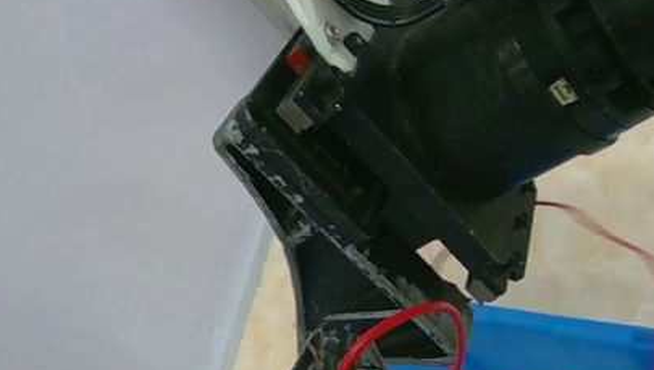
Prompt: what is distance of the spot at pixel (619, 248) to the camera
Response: 48.3 centimeters

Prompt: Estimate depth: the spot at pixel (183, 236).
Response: 65.2 centimeters

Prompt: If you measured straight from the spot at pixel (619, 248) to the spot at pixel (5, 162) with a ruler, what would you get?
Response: 45.0 centimeters

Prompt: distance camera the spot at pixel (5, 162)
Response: 52.7 centimeters

